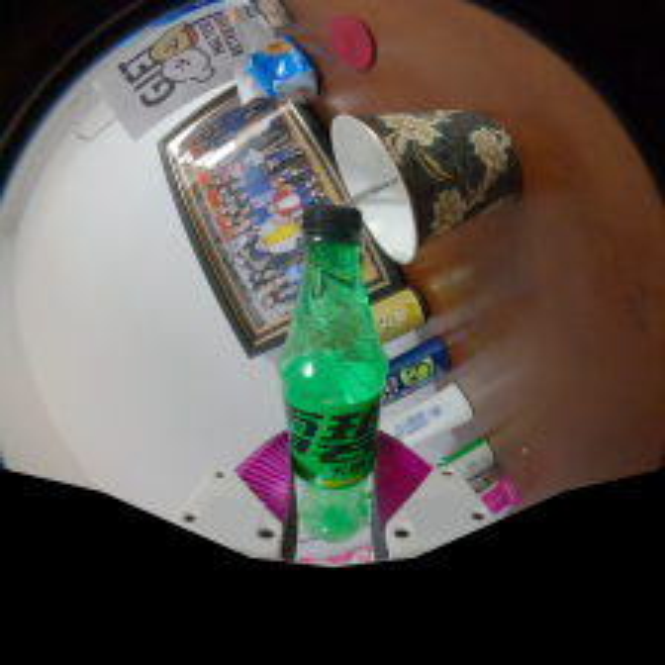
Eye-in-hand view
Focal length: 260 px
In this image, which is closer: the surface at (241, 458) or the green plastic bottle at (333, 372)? the green plastic bottle at (333, 372)
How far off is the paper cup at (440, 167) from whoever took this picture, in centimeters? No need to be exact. 9 centimeters
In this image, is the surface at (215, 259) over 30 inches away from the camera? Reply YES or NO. NO
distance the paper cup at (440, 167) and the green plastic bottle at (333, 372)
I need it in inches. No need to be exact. 4 inches
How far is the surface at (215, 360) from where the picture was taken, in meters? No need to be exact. 0.60 meters
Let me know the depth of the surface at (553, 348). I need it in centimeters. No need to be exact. 14 centimeters
